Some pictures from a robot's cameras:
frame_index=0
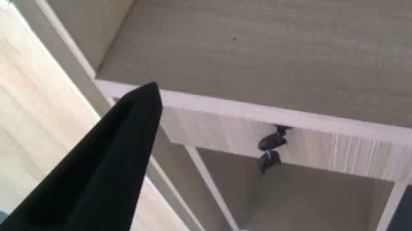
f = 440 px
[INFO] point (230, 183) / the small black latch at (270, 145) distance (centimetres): 35
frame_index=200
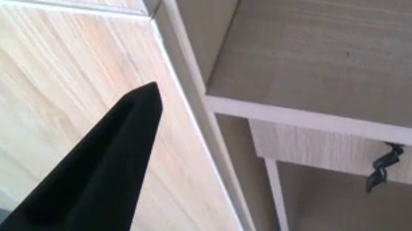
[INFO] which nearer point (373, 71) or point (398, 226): point (373, 71)
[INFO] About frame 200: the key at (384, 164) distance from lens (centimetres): 37
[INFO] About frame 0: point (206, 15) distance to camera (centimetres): 43
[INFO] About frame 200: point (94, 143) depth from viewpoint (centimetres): 10
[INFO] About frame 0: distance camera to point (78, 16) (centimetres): 38
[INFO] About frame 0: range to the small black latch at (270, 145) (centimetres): 42
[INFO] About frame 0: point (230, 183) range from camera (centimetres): 75
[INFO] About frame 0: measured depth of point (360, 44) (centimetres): 38
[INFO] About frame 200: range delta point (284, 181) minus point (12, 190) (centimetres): -17
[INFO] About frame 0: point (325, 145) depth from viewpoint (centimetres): 42
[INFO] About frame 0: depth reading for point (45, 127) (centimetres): 51
